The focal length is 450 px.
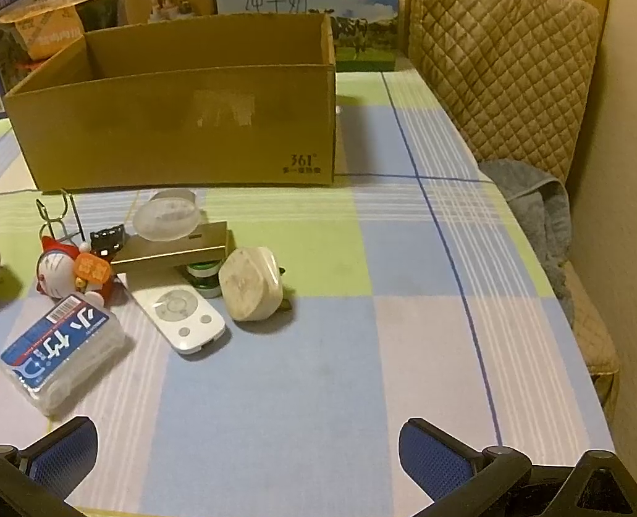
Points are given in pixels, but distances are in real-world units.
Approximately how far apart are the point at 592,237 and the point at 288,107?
830 millimetres

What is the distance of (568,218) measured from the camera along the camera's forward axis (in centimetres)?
84.8

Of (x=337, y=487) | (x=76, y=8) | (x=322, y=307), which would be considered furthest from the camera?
(x=76, y=8)

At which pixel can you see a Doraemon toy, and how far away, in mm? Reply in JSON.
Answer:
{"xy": [59, 269], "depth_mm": 313}

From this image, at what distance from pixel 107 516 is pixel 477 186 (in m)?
0.456

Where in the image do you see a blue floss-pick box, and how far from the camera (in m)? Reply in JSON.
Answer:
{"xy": [62, 352], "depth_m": 0.264}

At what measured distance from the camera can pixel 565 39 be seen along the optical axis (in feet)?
2.397

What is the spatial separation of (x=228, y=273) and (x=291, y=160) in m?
0.158

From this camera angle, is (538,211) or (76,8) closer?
(76,8)

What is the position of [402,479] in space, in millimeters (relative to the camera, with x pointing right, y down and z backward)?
(52, 126, -245)

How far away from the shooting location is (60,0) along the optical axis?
1.771 feet

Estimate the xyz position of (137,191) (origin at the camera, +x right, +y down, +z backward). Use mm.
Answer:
(-188, -74, -458)

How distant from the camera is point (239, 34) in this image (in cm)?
53.9

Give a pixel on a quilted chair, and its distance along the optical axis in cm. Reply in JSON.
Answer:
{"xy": [503, 68], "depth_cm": 77.7}

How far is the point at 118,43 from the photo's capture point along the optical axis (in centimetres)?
53.2

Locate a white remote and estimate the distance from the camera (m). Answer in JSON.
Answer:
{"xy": [182, 319], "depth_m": 0.311}

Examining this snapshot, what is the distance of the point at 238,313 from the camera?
317mm

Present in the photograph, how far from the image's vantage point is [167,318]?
0.311 m

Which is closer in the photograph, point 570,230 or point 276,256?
point 276,256

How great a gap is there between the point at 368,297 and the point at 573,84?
0.753m

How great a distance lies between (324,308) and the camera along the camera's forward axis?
0.343m

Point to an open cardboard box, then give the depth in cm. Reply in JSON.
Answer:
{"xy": [182, 118], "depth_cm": 40.3}

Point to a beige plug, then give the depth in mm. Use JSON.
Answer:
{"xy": [251, 284], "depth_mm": 311}
